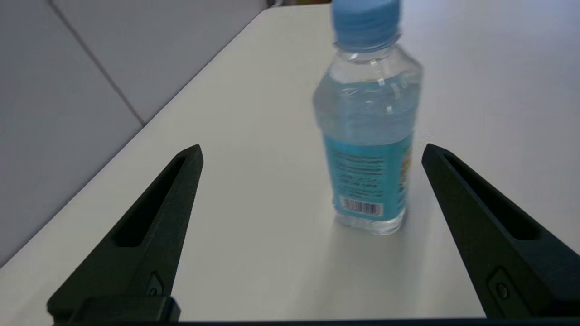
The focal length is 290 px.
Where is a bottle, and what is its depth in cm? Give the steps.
Position in the image: (368, 127)
Edge pixels: (313, 107), (415, 120)
Span in pixels = √((415 - 313)² + (120 - 107)²) = 103 px
Real span ≈ 5.5 cm
Distance = focal length · real span / span in pixels = 290 · 5.5 / 103 = 15.5 cm
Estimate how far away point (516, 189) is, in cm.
24.3
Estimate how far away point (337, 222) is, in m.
0.261
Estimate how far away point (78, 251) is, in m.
0.301
